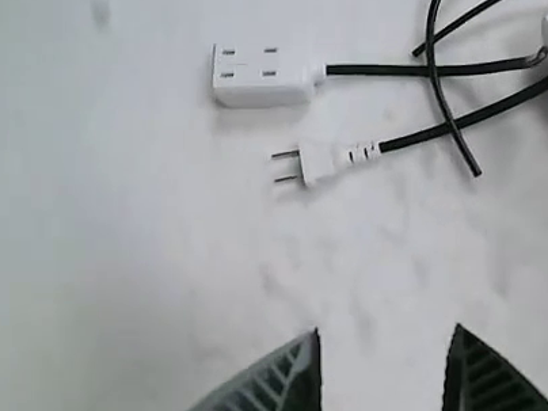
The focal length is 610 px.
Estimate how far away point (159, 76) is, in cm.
33.7
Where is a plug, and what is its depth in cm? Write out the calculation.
Position in the image: (270, 75)
Edge pixels: (213, 75), (323, 75)
Size in the image = 323 - 213 = 110 px
True size: about 5.4 cm
Distance = focal length * true size / size in the image = 610 * 5.4 / 110 = 29.9 cm
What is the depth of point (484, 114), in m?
0.28
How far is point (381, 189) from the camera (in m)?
0.29
